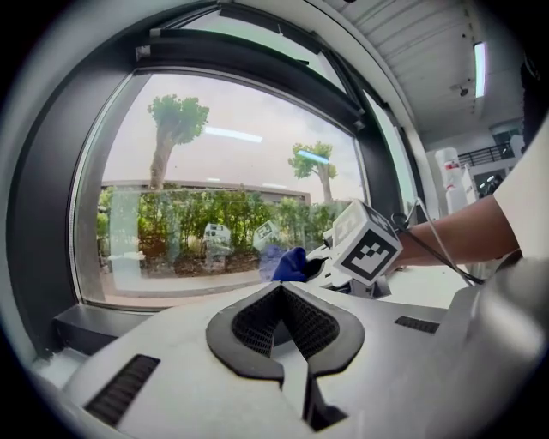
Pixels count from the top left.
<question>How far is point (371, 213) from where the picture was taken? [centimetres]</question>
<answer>13.2 centimetres</answer>
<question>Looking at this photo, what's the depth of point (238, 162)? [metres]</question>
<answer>0.280 metres</answer>
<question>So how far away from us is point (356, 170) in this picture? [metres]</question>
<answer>0.502 metres</answer>
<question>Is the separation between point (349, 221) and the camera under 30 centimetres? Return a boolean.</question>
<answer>true</answer>
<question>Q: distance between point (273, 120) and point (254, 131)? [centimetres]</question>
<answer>8.1 centimetres</answer>
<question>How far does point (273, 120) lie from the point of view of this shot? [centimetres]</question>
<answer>32.7 centimetres</answer>
